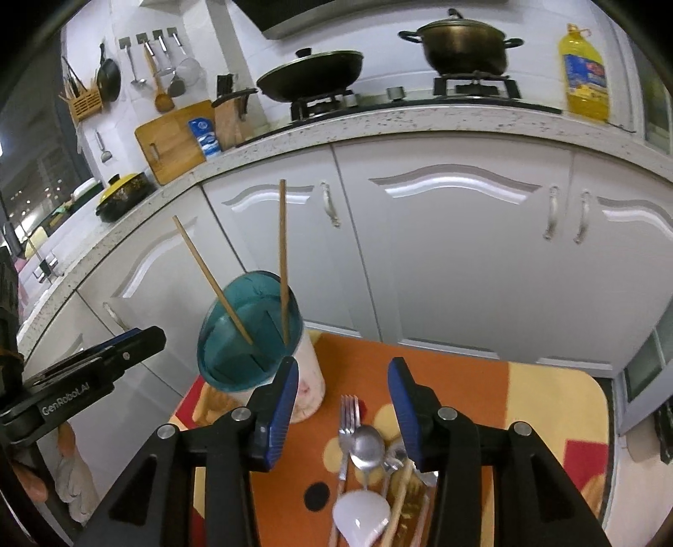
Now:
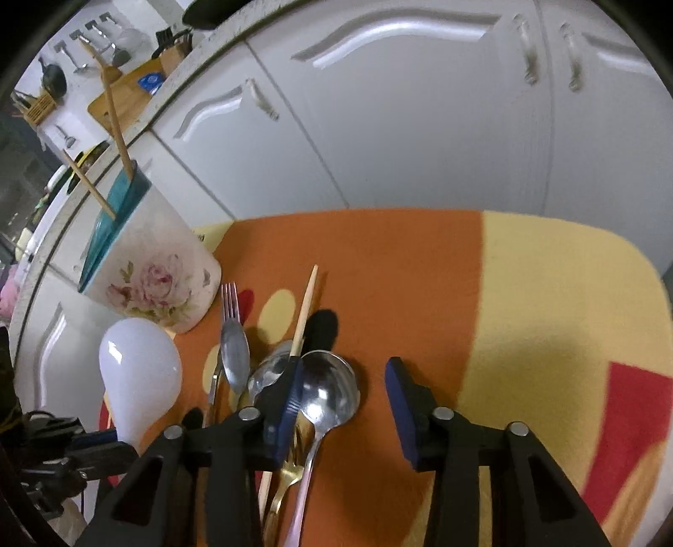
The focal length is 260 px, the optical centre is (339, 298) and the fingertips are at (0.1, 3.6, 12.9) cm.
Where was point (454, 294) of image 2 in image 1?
[492, 413]
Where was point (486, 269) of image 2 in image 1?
[509, 399]
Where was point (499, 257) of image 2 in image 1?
[516, 391]
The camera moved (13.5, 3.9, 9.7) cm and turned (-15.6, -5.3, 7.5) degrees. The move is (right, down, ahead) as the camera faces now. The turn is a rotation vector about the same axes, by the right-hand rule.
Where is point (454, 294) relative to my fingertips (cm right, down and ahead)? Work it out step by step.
In image 1: (492, 413)
Lens distortion: too large to triangulate
Depth ≈ 13.3 cm
Right of the camera ≈ 6.3 cm
Down from the camera ≈ -0.3 cm
Offset = (right, down, depth) − fingertips = (6.3, -0.3, 13.3) − (0.1, 3.6, 12.9) = (6.2, -3.9, 0.4) cm
If I closed now, would that point be between the fingertips? no
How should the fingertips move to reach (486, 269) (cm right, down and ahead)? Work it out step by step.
In image 1: (509, 399)
Lens distortion: too large to triangulate
Depth ≈ 13.0 cm
Right of the camera ≈ 8.3 cm
Down from the camera ≈ -1.7 cm
Offset = (right, down, depth) − fingertips = (8.3, -1.7, 13.0) − (0.1, 3.6, 12.9) = (8.2, -5.3, 0.1) cm
If I closed now, would that point be between the fingertips? no
